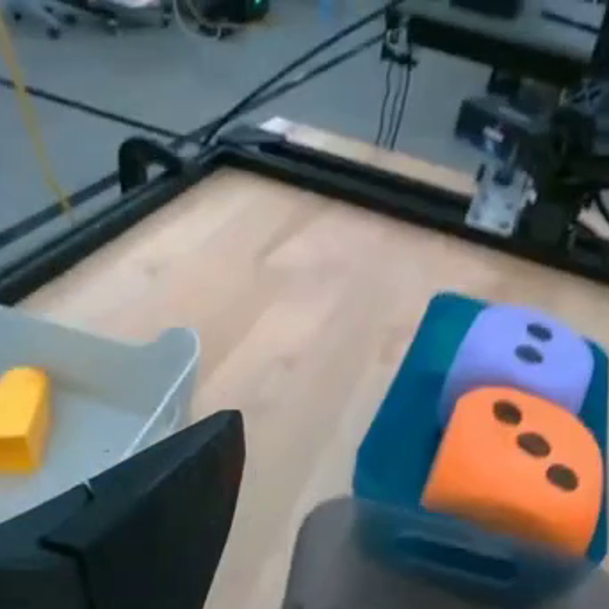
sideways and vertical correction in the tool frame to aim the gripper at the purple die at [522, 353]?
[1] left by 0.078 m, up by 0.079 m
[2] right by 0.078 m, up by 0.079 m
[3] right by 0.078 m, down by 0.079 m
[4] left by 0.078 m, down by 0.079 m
[3]
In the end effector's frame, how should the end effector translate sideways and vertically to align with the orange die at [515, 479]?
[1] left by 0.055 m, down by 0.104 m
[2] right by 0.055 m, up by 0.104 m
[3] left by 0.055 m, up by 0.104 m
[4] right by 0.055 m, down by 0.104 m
[4]
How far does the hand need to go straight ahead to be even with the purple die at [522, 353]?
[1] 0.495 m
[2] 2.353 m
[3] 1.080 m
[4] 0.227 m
[4]
